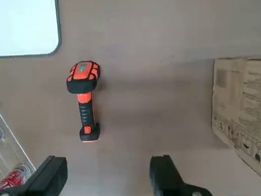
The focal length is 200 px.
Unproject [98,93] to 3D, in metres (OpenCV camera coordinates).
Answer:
(-0.087, -0.012, 0.528)

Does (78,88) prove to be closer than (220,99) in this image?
Yes

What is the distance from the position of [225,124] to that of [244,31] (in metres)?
0.240

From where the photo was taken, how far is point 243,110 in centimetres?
38.4

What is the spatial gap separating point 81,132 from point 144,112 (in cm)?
17.7

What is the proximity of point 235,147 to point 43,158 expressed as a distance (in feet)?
1.674

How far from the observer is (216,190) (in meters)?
0.597

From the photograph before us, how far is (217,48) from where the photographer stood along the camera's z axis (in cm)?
50.6

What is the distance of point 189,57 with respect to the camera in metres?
0.510

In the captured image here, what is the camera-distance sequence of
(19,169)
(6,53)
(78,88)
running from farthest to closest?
(19,169)
(6,53)
(78,88)

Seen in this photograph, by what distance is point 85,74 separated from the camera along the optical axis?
446mm

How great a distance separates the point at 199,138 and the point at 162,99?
0.154 meters

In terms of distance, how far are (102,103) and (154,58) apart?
18.4cm

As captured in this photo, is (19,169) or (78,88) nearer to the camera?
(78,88)

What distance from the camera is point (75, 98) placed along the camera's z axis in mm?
531

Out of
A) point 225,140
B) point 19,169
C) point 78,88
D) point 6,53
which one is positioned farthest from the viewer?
point 19,169

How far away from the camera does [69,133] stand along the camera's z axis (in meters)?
0.552

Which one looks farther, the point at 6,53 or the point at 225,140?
the point at 6,53

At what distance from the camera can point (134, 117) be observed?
543 mm

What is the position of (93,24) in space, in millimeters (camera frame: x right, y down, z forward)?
(-95, -185, 490)

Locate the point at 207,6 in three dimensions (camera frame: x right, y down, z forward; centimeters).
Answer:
(18.9, -22.4, 48.4)

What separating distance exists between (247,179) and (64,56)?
634 mm

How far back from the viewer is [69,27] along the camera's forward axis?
490 mm
